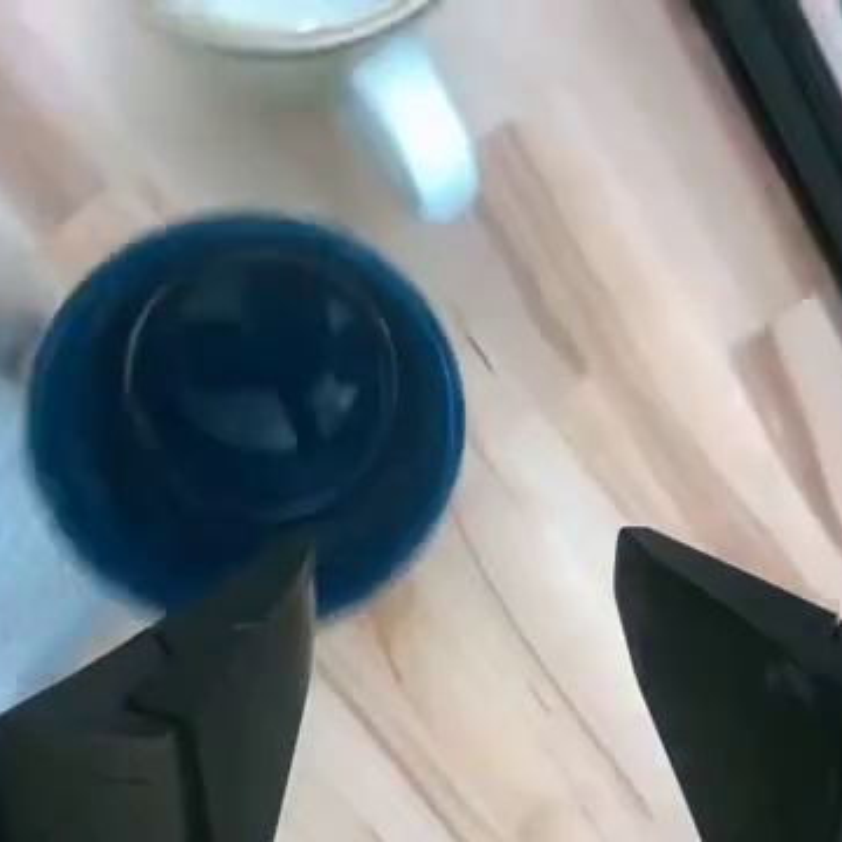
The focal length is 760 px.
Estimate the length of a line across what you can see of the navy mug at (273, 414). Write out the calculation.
True size ≈ 10.1 cm
Edge pixels: (28, 407), (461, 420)
Apparent size = √((461 − 28)² + (420 − 407)²) = 433 px
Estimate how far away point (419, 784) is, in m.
0.312
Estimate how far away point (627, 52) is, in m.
0.262
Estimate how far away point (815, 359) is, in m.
0.295
